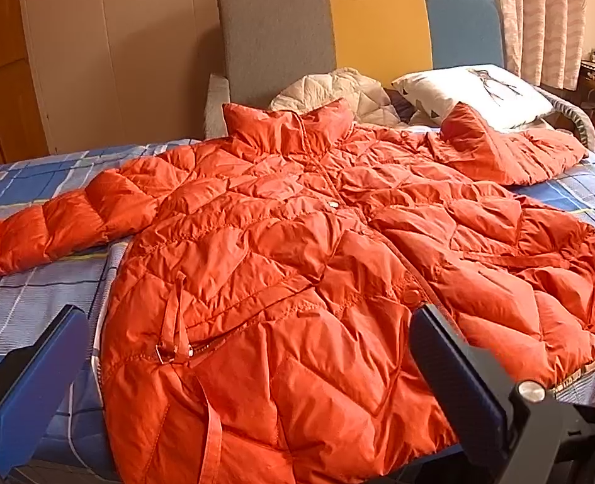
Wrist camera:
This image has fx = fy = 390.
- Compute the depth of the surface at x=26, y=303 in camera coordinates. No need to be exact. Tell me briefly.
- Roughly 32 cm.
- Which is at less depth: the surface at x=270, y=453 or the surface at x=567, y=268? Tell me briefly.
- The surface at x=270, y=453 is closest.
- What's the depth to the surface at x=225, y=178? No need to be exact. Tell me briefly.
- It's about 49 cm away.
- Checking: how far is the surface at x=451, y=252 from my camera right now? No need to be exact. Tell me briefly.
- That's 33 cm.
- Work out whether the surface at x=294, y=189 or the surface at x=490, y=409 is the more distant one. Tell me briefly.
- The surface at x=294, y=189 is the farther one.
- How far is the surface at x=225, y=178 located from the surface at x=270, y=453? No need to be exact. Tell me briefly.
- It's about 36 cm.
